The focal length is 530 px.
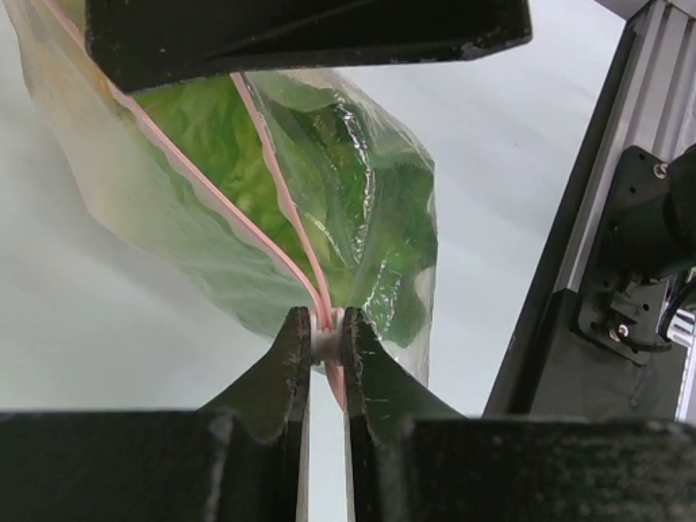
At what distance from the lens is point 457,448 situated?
0.108 feet

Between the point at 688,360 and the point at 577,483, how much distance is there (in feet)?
1.637

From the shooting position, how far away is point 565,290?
43.8cm

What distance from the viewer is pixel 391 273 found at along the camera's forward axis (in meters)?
0.166

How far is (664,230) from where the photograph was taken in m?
0.399

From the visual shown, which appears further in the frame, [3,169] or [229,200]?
[3,169]

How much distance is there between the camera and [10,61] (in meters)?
0.373

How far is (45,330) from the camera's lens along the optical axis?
1.078 feet

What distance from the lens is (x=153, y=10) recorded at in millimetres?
96

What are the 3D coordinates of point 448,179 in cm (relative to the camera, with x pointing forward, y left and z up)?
(44.1, -8.3, 7.0)

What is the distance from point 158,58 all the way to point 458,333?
0.339 metres

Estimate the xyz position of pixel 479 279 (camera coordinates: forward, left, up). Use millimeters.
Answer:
(421, -104, -13)

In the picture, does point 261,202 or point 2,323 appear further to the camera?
point 2,323

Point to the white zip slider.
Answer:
[329, 341]

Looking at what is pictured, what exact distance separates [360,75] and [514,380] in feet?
0.917

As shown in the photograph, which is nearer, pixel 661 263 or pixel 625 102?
pixel 661 263

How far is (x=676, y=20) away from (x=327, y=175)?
0.604 meters

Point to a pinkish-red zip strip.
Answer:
[237, 214]

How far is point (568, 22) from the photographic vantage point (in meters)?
0.534
